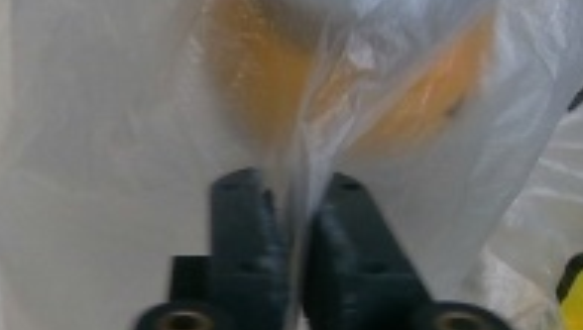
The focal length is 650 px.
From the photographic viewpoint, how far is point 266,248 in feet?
0.281

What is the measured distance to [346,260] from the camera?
3.31 inches

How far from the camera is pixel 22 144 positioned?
9.25 inches

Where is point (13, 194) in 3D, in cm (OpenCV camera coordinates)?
(-10.5, 1.1, 23.3)

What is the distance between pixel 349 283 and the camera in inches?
3.14

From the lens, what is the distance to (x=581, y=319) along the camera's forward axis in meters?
0.219

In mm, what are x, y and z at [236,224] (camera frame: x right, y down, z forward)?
(-8, 9, 93)

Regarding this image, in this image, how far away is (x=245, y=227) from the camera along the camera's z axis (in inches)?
3.59

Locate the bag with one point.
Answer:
(102, 123)

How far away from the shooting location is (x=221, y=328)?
70mm

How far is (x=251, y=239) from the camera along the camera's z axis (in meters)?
0.088
